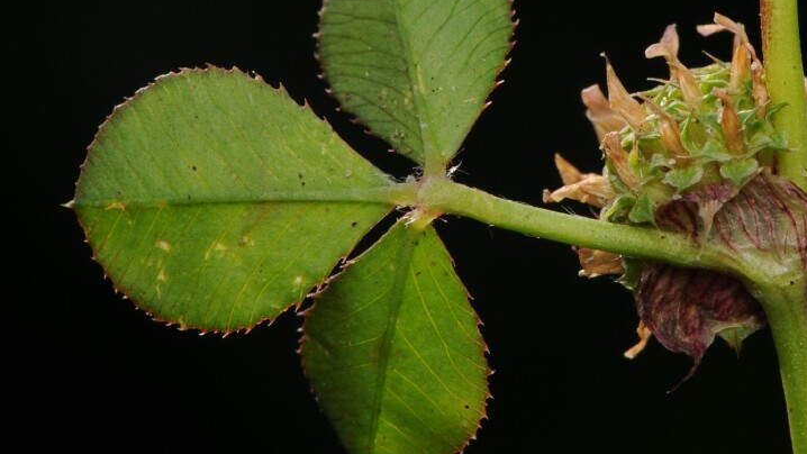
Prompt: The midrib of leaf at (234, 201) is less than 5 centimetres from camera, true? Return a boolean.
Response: False

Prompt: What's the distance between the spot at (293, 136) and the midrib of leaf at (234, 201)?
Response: Just about 0.4 centimetres.

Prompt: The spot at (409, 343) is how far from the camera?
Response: Its depth is about 11.1 centimetres.

